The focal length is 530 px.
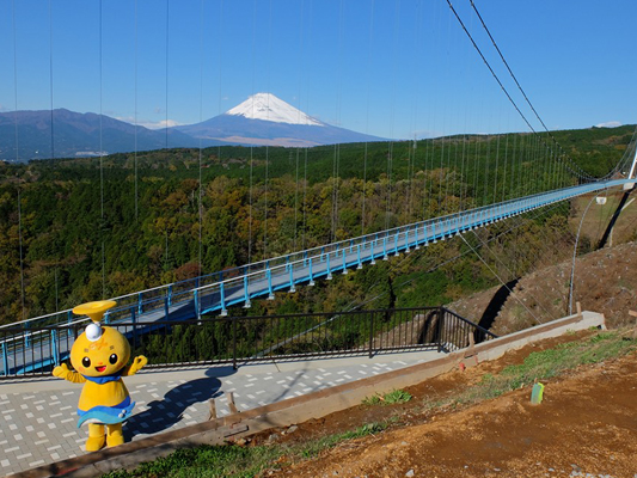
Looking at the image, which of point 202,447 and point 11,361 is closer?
point 202,447

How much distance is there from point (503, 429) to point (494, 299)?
26362mm

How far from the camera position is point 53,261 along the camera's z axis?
34.3 m

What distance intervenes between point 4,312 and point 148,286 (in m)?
8.04

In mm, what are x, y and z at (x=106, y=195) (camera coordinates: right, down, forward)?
(-16464, -3400, 41608)

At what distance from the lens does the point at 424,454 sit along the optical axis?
428 cm

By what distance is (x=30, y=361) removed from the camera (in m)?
9.06

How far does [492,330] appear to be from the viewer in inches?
1046

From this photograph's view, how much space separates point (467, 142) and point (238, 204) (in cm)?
4782

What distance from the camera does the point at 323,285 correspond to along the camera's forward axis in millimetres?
38938

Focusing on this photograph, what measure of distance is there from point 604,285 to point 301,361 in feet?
79.6

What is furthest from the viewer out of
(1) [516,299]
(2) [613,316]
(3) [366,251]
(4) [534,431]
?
(1) [516,299]

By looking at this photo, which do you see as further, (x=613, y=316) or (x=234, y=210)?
(x=234, y=210)

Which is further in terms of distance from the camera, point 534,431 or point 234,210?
point 234,210

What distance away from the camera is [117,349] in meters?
5.00

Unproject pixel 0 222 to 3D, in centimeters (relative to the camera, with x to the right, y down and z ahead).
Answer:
(-2044, -104, 3450)

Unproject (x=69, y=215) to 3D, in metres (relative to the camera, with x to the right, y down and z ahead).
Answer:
(-17.14, -1.61, 36.90)

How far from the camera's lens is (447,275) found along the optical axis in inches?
1634

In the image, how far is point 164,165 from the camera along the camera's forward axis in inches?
2430

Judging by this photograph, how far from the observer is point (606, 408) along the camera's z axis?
206 inches

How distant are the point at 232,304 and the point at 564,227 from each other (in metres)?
42.6

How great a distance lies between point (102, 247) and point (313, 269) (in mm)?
25149

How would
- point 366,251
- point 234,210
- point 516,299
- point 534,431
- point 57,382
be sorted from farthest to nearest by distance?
point 234,210 → point 516,299 → point 366,251 → point 57,382 → point 534,431
